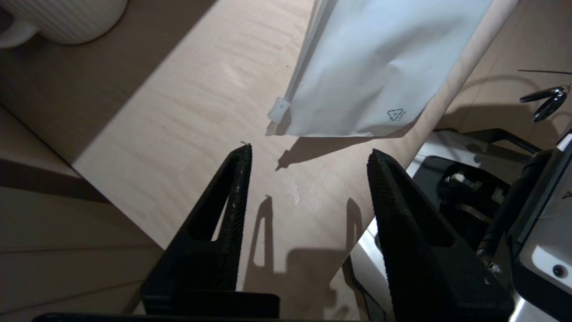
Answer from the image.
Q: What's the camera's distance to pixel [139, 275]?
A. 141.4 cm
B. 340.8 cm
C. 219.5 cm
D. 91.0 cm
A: D
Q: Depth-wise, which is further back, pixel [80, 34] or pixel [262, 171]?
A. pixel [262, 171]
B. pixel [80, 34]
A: B
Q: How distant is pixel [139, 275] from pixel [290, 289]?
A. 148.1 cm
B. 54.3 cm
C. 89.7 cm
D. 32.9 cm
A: C
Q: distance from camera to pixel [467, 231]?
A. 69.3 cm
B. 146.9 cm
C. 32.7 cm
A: A
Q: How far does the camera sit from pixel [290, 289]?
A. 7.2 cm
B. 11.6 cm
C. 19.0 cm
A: C
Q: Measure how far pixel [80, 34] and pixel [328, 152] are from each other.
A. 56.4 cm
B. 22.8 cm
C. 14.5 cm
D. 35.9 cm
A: B
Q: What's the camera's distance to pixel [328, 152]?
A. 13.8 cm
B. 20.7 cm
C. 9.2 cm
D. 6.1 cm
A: B
